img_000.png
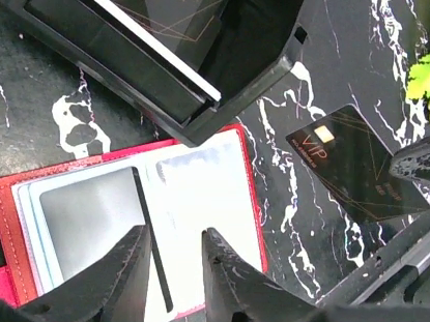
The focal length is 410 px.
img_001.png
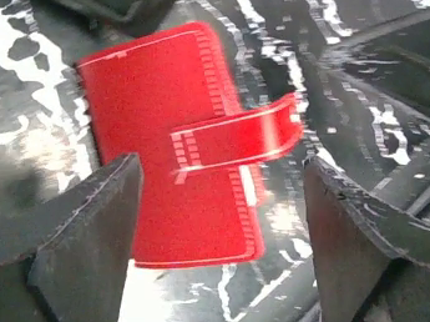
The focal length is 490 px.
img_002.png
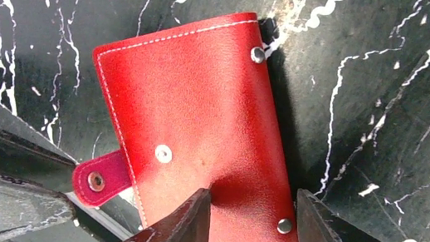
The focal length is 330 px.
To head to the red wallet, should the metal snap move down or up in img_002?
up
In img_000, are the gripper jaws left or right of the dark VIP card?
left
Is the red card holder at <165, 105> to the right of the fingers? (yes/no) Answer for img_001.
no
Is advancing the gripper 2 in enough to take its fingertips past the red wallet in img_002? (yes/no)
yes
